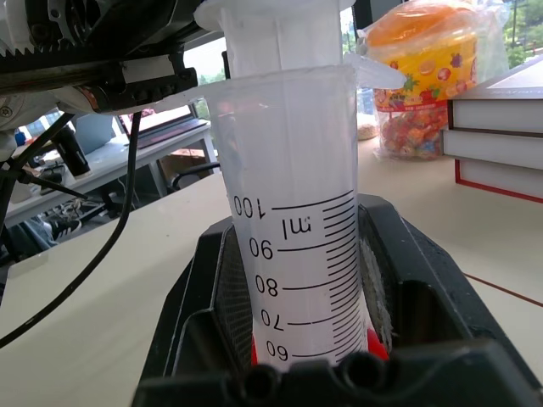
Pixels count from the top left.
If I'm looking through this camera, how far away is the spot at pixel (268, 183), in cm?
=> 7.2 centimeters
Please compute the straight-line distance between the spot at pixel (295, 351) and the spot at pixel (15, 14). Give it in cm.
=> 15.5 centimeters
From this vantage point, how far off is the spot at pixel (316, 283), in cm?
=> 7.8 centimeters
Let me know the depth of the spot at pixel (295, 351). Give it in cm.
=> 8.6 centimeters
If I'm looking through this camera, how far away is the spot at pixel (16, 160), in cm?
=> 20.4 centimeters
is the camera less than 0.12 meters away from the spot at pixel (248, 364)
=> Yes
